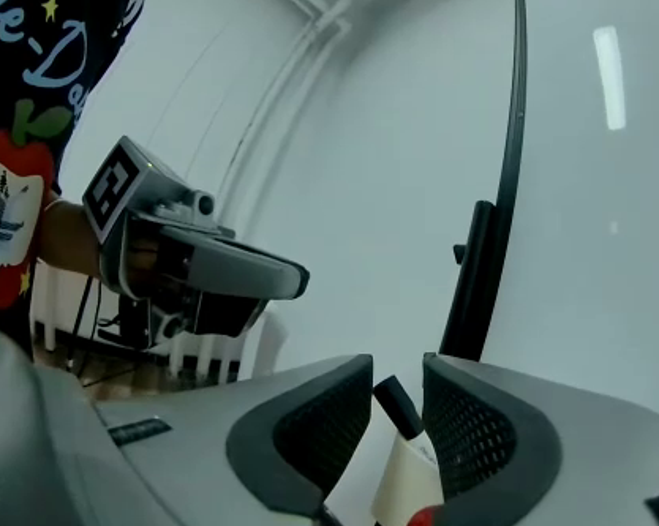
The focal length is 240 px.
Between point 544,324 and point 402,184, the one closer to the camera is point 544,324.
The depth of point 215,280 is 6.3 inches.
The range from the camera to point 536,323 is 5.6 inches.
